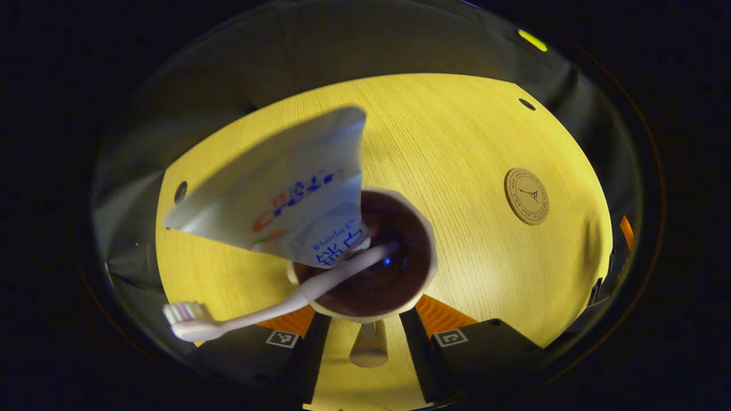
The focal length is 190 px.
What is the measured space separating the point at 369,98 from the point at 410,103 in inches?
2.64

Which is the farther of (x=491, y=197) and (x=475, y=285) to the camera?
(x=491, y=197)

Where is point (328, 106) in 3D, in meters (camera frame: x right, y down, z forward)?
(-0.056, -0.185, 0.242)

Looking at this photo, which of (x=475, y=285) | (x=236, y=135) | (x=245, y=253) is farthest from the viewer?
(x=236, y=135)

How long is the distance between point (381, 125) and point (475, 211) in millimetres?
173

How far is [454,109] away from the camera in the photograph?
9.17 inches

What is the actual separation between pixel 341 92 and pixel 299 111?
8.4cm

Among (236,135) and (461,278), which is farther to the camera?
(236,135)

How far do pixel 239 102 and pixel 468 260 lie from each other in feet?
1.441

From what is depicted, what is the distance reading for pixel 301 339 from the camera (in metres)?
0.062

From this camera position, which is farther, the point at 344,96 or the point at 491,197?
the point at 344,96

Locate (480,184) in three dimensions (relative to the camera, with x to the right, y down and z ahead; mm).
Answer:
(140, -35, 188)

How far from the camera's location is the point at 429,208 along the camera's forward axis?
182 mm

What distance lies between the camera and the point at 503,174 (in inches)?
7.50

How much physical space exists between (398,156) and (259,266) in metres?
0.217

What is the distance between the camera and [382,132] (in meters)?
0.220

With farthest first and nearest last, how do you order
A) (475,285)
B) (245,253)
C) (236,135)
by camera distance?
1. (236,135)
2. (245,253)
3. (475,285)

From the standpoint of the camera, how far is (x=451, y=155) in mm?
202

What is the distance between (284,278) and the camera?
16.7cm

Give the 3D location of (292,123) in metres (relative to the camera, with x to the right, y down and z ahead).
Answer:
(-0.111, -0.151, 0.236)

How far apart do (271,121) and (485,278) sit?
39.1 centimetres

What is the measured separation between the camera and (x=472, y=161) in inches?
7.81

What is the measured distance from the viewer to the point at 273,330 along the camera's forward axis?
0.063 m
